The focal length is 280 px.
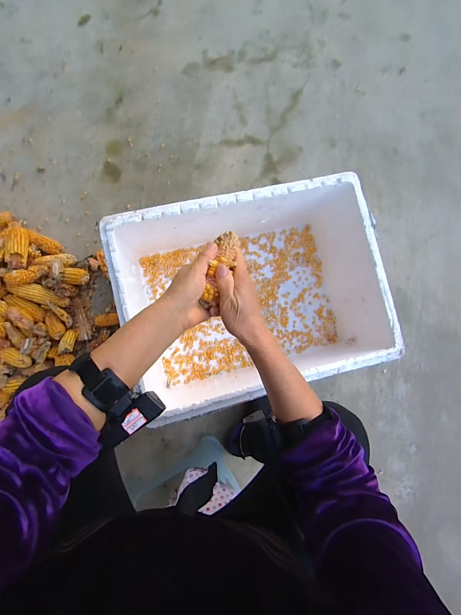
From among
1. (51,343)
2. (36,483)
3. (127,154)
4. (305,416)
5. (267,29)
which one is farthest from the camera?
(267,29)

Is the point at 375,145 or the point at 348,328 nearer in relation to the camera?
the point at 348,328

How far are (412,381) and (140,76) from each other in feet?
4.424

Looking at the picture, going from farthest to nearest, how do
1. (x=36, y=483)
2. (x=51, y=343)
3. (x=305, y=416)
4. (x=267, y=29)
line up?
(x=267, y=29) → (x=51, y=343) → (x=305, y=416) → (x=36, y=483)

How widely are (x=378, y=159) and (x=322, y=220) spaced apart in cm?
40.9

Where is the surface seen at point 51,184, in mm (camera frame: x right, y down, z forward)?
(-550, -378, 859)

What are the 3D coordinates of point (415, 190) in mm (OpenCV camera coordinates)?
(664, -419, 1004)

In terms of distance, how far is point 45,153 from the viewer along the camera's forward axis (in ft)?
2.833

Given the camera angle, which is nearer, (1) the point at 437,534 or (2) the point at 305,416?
(2) the point at 305,416

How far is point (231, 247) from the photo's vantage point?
0.383 meters

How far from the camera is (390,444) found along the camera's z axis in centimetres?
90.1

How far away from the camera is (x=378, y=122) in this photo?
101.4 cm

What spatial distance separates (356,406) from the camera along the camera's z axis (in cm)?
90.2

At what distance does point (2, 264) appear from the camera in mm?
757

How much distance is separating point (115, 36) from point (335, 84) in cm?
76.7

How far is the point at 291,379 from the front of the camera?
13.85 inches

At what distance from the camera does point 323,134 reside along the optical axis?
982mm

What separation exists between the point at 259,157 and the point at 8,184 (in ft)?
2.579

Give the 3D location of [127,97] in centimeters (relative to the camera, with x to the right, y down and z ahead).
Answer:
(-33.9, -68.7, 91.7)

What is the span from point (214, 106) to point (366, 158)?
55.3cm

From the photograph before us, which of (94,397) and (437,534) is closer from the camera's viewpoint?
(94,397)

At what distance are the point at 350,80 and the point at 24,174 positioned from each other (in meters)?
1.151

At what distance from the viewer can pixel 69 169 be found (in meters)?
0.869
